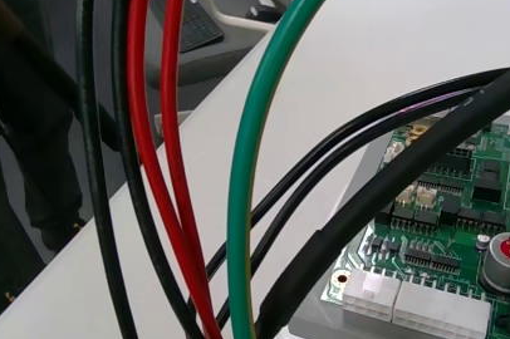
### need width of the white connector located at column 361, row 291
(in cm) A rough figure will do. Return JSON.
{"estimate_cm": 2}

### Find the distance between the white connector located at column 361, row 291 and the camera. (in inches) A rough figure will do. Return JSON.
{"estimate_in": 7}

